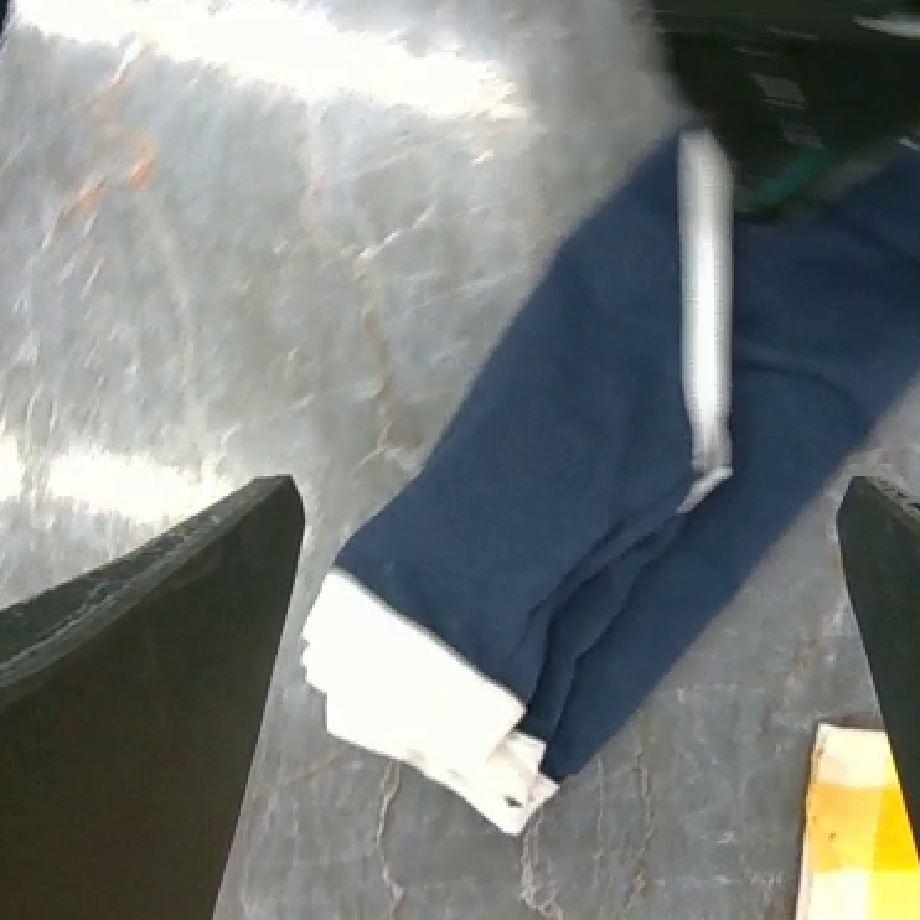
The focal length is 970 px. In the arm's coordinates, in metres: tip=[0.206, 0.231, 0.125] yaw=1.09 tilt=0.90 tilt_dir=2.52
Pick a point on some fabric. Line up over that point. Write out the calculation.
Fabric: at (499, 618)
Spot straight below the gripper: (503, 469)
Offset right in the picture ≈ -0.002 m
Offset up in the picture ≈ -0.037 m
Picture right, in the arm's axes = (cos(yaw), sin(yaw)) = (cos(1.09), sin(1.09)) = (0.462, 0.887)
Picture up, in the arm's axes = (-sin(yaw), cos(yaw)) = (-0.887, 0.462)
Move = offset right × picture right + offset up × picture up = -0.002 × (0.462, 0.887) + (-0.037) × (-0.887, 0.462) = (0.032, -0.019) m
Target = tip + move = (0.206, 0.231) + (0.032, -0.019) = (0.238, 0.212) m
Distance to move = √(0.032² + (-0.019)²) = 0.037 m
Already lined up (within 0.02 m)? 0.037 ≥ 0.02, so no
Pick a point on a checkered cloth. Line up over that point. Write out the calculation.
Checkered cloth: at (864, 916)
Spot straight below the gripper: (503, 469)
Offset right in the picture ≈ 0.101 m
Offset up in the picture ≈ -0.128 m
Picture right, in the arm's axes = (cos(yaw), sin(yaw)) = (cos(1.09), sin(1.09)) = (0.462, 0.887)
Picture up, in the arm's axes = (-sin(yaw), cos(yaw)) = (-0.887, 0.462)
Move = offset right × picture right + offset up × picture up = 0.101 × (0.462, 0.887) + (-0.128) × (-0.887, 0.462) = (0.160, 0.030) m
Target = tip + move = (0.206, 0.231) + (0.160, 0.030) = (0.366, 0.261) m
Distance to move = √(0.160² + 0.030²) = 0.163 m
Already lined up (within 0.02 m)? 0.163 ≥ 0.02, so no
